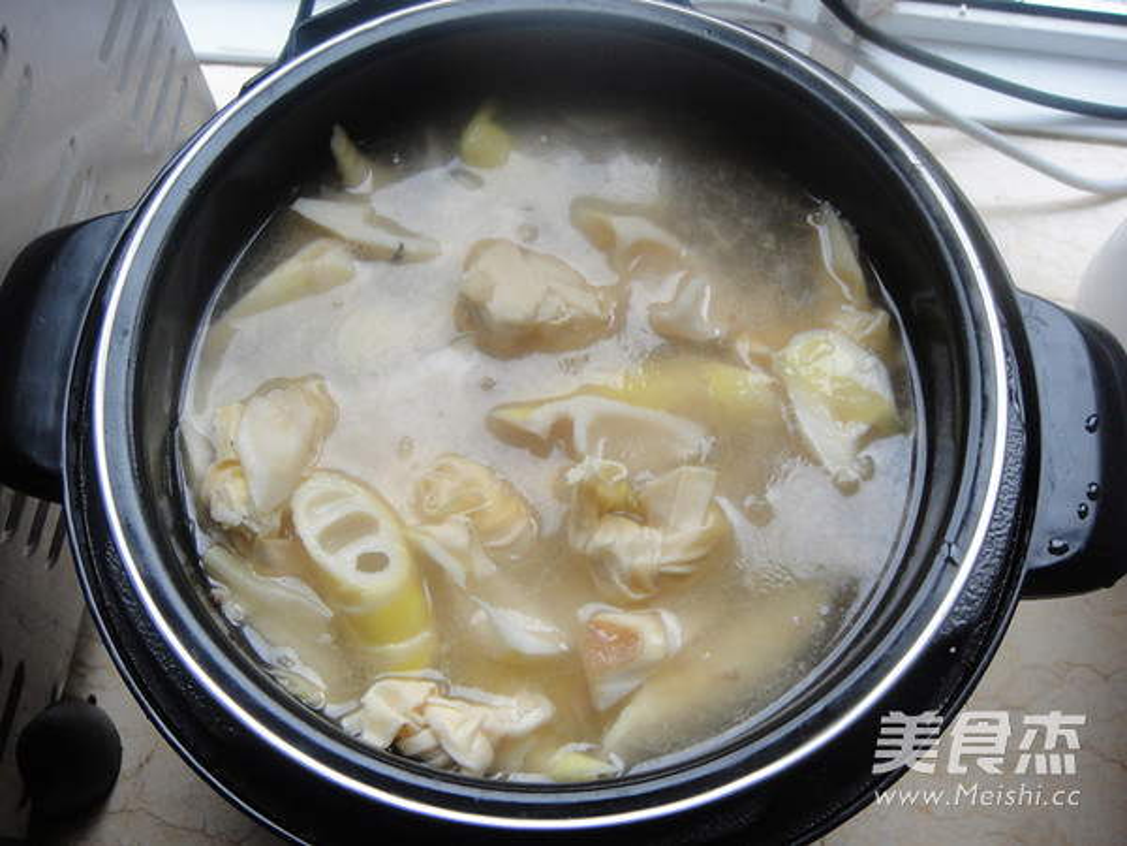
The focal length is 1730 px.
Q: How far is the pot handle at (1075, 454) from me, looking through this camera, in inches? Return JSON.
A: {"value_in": 18.6}
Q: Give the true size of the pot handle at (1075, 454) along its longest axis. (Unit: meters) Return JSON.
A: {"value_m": 0.075}
